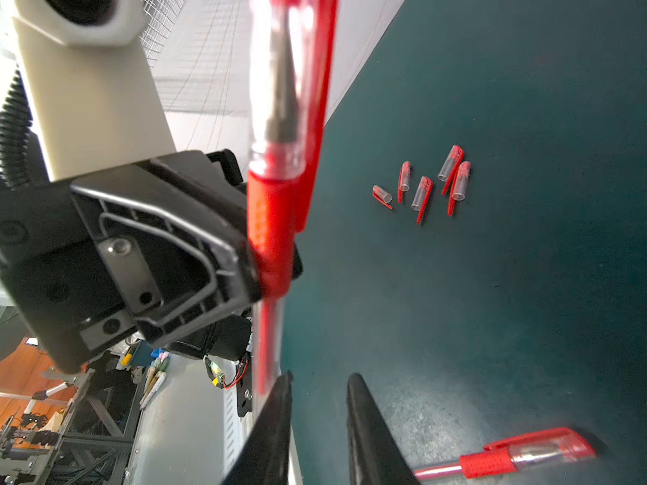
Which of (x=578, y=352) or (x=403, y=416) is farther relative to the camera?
(x=403, y=416)

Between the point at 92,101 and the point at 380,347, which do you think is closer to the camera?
the point at 92,101

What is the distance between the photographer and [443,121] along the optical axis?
321 millimetres

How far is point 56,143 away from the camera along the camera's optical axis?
99mm

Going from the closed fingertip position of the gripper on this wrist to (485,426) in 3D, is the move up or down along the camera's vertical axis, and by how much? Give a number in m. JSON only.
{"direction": "down", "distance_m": 0.058}

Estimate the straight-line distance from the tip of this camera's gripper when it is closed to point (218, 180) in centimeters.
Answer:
8.0

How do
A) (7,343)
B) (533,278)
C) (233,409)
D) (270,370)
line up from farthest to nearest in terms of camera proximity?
1. (7,343)
2. (233,409)
3. (533,278)
4. (270,370)

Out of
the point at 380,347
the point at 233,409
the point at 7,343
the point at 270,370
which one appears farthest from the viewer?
the point at 7,343

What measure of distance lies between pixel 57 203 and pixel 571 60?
1.185 ft

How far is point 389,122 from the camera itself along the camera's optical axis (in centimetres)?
41.0

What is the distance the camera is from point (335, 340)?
0.303 meters

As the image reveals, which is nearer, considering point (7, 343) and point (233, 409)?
point (233, 409)

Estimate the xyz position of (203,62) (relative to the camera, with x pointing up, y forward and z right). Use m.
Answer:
(0.334, 0.524, -0.238)

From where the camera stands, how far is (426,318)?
0.771 feet

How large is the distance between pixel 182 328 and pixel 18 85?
0.131 m

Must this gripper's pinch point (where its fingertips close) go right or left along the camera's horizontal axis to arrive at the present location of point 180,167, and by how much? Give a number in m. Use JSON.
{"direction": "left", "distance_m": 0.052}

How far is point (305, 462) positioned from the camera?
265 mm

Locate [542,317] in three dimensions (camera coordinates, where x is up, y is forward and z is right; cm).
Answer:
(-4.4, 17.7, 13.7)

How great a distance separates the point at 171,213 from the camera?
0.264 feet

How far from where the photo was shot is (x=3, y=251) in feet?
0.283

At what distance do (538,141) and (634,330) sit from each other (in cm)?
14.5

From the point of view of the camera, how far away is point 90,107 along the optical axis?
0.104m

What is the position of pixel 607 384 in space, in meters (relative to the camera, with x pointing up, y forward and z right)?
(-0.068, 0.146, 0.145)

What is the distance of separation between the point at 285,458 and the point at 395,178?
0.310m

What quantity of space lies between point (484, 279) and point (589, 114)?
0.137 m

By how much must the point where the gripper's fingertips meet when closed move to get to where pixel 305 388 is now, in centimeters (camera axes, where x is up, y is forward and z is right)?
(-10.3, 21.0, -1.7)

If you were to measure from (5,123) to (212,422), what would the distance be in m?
0.433
